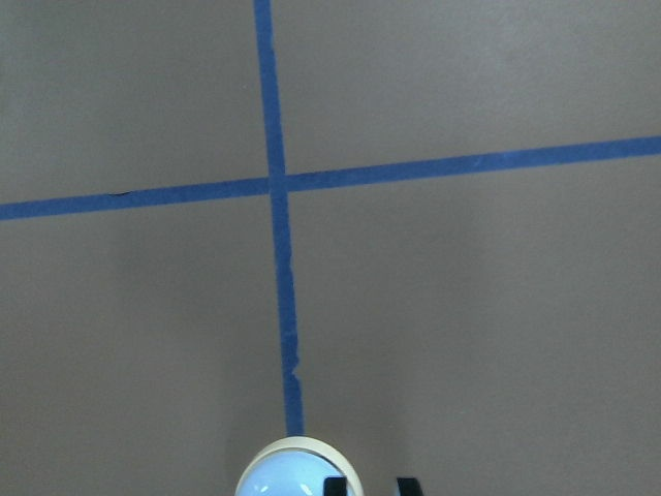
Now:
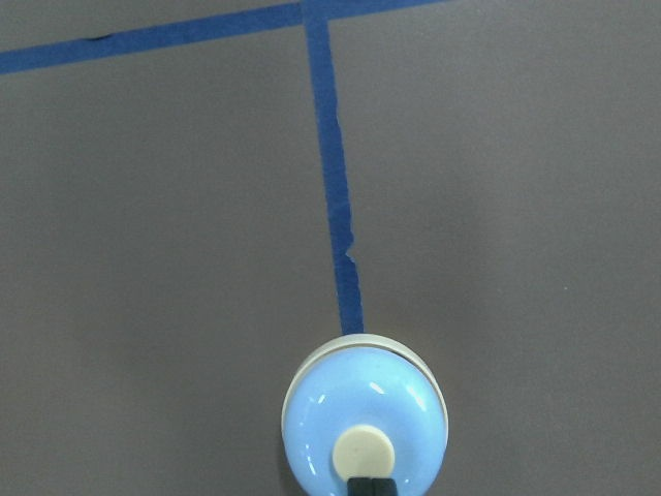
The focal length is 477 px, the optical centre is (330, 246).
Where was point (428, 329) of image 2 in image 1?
[351, 437]
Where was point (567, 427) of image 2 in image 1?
out of view
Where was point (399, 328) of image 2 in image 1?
[328, 434]
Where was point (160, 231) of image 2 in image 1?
[153, 344]
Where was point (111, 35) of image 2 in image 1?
[128, 193]
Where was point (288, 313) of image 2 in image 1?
[245, 415]
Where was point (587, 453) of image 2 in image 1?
out of view
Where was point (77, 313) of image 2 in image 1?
[88, 402]
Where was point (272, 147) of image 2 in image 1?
[241, 285]
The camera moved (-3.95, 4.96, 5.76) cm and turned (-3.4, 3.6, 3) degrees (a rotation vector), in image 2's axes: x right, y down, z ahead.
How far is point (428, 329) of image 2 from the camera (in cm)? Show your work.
In image 1: (351, 437)
Lens distortion: small
Corrected for the turn = (351, 437) rotated by (3.4, -3.6, -3) degrees = (330, 404)
Disparity in x = 330 − 428 = -98 px
Pixels from centre = 330 − 330 = 0 px
Depth = (focal length × move right − pixels from centre × move ahead) ÷ disparity = (477 × (-3.95) − 0 × 5.76) ÷ (-98) = (-1884.15 − 0) ÷ (-98) = -1884.15 ÷ (-98) = 19.2 cm
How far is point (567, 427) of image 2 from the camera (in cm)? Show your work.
In image 1: out of view, so can't triangulate
Depth by eye ≈ 18.9 cm
